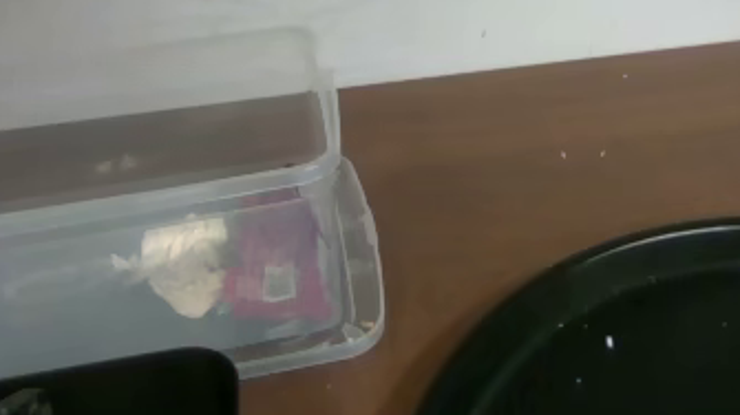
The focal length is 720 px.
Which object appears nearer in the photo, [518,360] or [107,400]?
[107,400]

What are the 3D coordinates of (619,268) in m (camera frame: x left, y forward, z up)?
(-0.127, 0.359, -0.031)

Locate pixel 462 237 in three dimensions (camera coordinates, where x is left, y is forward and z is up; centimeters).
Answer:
(-5.5, 42.0, -1.7)

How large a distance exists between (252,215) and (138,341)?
0.301 feet

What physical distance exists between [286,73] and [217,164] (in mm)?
125

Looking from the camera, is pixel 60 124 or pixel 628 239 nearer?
pixel 628 239

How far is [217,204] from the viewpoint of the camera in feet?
0.950

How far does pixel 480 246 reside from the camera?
412 millimetres

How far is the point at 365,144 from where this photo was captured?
0.529 meters

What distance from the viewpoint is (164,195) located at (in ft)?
0.949

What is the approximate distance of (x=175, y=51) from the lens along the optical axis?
23.35 inches

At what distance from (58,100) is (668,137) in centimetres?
48.5

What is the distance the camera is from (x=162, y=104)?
2.021 ft

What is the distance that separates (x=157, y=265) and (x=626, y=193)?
0.283 meters

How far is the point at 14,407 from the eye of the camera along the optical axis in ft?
0.296

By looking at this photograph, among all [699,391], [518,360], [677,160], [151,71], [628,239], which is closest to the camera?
[699,391]

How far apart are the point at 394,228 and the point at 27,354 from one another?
20.5 cm

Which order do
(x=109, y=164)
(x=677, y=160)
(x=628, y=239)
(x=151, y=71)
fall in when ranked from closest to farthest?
(x=628, y=239) < (x=677, y=160) < (x=109, y=164) < (x=151, y=71)

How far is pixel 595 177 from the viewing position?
0.458m

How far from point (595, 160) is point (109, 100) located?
1.307 ft

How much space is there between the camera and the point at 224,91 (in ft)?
2.015

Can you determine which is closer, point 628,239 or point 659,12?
point 628,239

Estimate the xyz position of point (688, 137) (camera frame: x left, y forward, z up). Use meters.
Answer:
(-0.224, 0.489, 0.049)
